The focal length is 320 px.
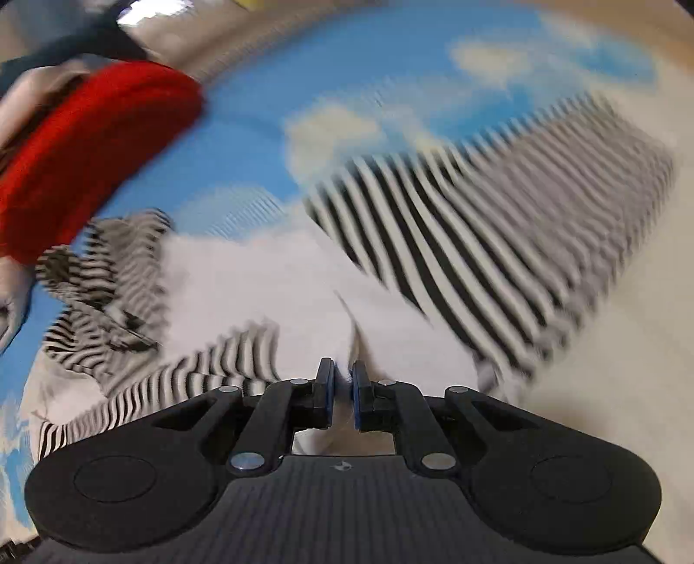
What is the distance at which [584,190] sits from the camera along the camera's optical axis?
0.22m

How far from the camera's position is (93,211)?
1.834 feet

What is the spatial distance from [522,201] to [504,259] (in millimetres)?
66

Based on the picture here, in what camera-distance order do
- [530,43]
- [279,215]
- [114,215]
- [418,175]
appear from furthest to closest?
[114,215], [530,43], [279,215], [418,175]

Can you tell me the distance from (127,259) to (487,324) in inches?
16.81

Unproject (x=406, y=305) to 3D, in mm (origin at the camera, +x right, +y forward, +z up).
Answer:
(43, 222, -9)

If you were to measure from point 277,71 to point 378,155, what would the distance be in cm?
53.1

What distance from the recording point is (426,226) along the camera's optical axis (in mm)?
252

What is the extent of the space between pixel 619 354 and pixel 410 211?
199 millimetres

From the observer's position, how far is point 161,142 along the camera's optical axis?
0.56 metres

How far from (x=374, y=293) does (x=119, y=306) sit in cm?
31.3

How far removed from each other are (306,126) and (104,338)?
39.2cm

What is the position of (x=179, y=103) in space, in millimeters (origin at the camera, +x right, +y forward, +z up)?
(-340, 526, 389)

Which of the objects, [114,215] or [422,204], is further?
[114,215]

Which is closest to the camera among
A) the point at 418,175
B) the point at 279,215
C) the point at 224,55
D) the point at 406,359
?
the point at 406,359

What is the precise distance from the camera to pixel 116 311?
0.32 metres

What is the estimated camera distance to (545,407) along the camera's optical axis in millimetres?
159

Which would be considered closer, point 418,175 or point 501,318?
point 501,318

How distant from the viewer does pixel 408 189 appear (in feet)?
0.91

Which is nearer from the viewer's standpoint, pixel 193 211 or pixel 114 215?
pixel 193 211

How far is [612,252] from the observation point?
0.19 meters

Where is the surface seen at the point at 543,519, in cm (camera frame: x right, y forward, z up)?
(3.3, 3.6, -3.7)

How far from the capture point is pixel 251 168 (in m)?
0.41
